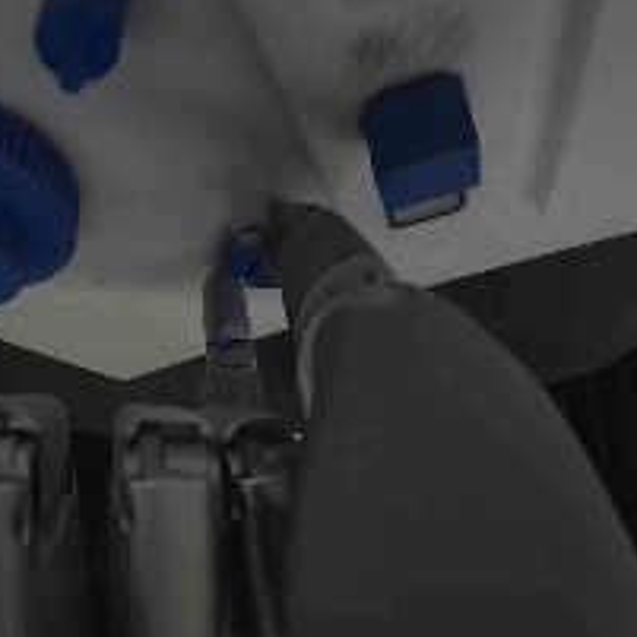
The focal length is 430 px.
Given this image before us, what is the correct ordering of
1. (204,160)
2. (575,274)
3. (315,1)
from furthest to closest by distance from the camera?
1. (575,274)
2. (204,160)
3. (315,1)

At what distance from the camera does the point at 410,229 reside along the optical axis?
134 millimetres

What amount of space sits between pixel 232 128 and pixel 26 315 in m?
0.12

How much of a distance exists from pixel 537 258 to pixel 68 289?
0.606 ft

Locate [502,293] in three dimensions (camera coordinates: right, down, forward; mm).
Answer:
(90, -11, 198)

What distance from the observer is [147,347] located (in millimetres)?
192

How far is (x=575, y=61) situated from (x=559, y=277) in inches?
5.19

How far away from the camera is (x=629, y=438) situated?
3.413 feet

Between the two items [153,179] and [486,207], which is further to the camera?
[486,207]

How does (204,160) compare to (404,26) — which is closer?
(404,26)

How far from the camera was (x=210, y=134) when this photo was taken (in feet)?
0.30

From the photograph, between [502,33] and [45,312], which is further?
[45,312]

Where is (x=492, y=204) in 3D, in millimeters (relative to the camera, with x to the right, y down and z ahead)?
(55, -30, 127)

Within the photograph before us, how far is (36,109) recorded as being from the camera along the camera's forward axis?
7.3cm

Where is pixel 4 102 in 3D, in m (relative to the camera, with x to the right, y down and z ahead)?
(-0.063, -0.036, 0.069)

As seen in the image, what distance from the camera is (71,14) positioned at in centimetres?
5.0

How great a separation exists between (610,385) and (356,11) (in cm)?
138.5

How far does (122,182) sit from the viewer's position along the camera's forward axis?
0.322 feet

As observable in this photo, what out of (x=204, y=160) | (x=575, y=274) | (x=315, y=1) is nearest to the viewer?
(x=315, y=1)

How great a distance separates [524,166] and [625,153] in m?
0.04

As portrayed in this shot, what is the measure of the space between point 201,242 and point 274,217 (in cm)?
2.4

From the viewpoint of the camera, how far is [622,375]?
1.11m

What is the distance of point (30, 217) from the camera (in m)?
0.08
